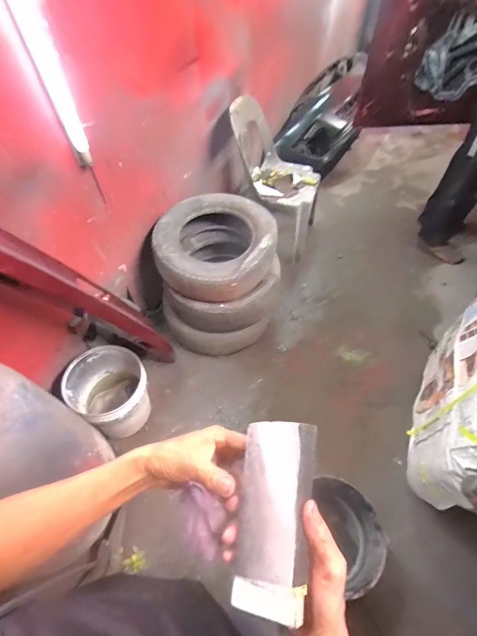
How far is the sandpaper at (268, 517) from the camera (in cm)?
33.3
